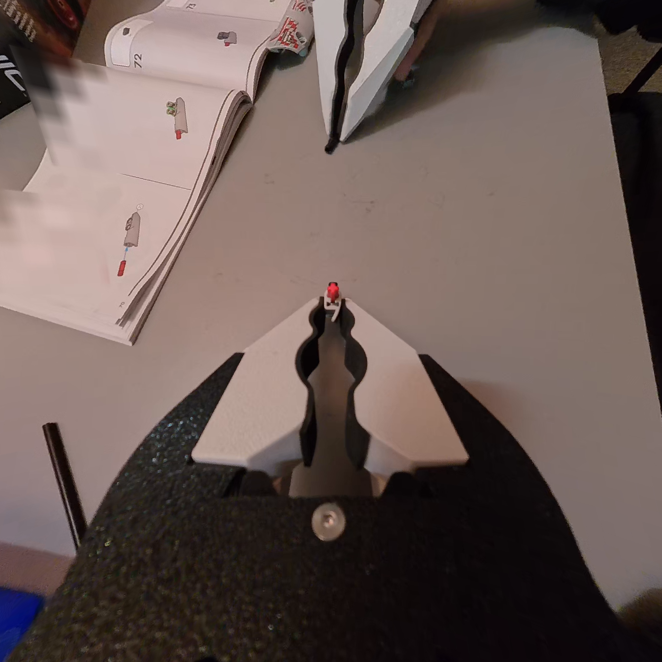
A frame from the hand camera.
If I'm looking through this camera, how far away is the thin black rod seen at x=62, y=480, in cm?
13.7 cm

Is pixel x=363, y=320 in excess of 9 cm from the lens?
yes

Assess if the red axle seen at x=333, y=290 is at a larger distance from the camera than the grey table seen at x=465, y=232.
no

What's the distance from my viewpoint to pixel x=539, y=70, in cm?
20.7 cm

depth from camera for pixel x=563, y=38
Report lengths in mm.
216 mm

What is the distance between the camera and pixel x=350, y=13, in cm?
16.2 cm

